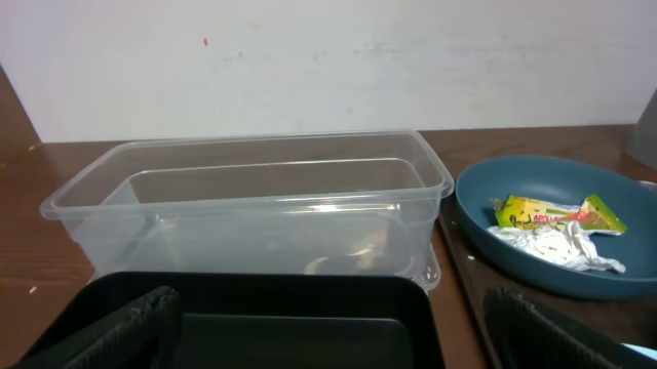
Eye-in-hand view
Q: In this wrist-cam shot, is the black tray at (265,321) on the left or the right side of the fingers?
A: left
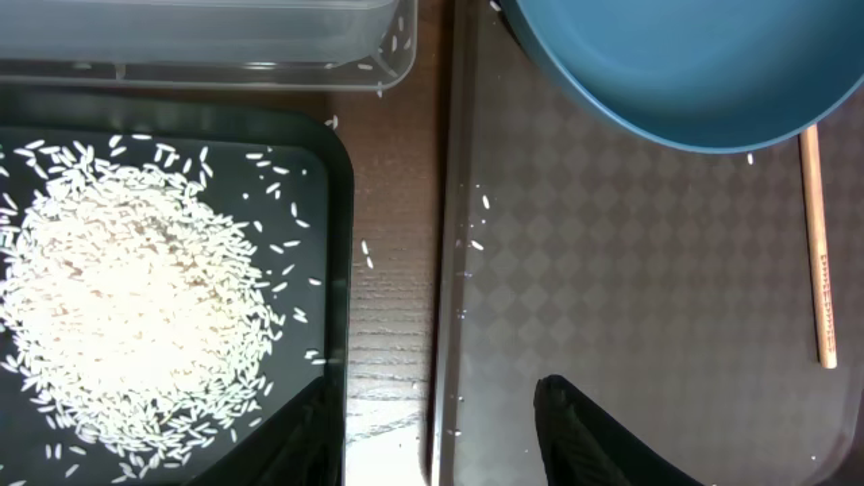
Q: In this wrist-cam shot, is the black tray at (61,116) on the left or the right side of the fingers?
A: left
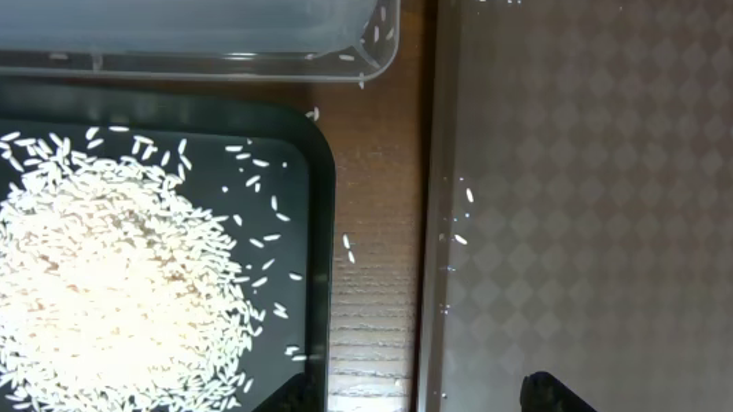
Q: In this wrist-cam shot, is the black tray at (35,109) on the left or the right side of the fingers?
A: left
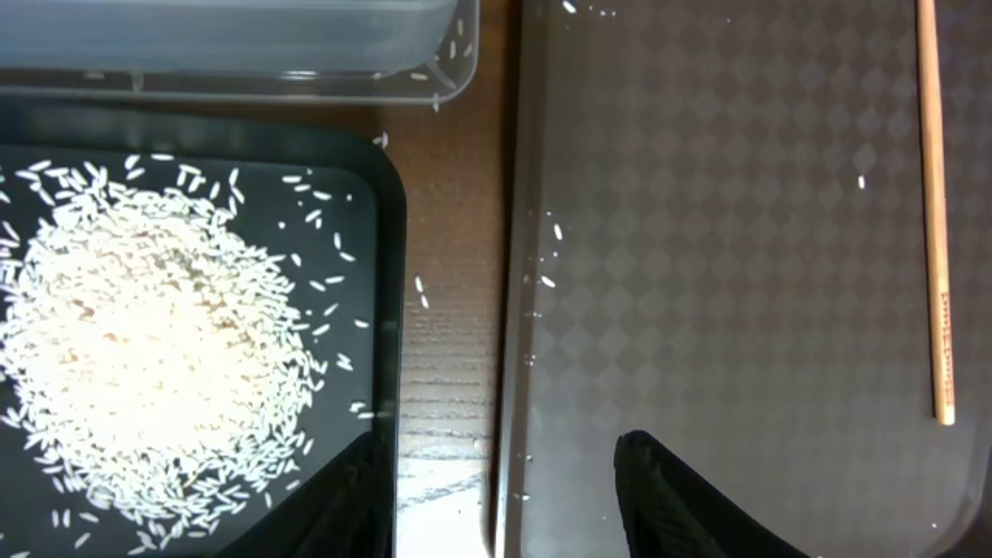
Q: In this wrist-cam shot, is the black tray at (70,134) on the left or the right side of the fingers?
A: left
